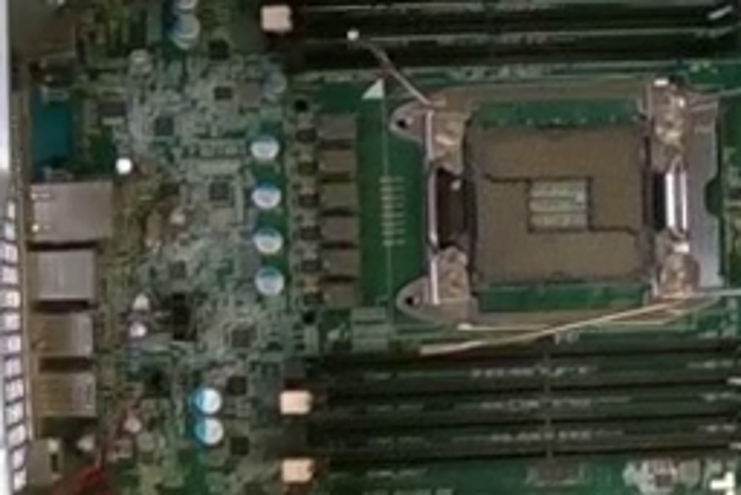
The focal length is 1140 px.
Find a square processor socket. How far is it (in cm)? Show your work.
Position in the image: (551, 189)
Edges: (470, 207), (646, 198)
Size in the image = √((646 − 470)² + (207 − 198)²) = 176 px
Actual size ≈ 5.5 cm
Distance = focal length × actual size / size in the image = 1140 × 5.5 / 176 = 35.6 cm
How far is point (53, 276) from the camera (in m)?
0.33
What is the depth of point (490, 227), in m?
0.35
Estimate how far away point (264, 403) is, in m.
0.36
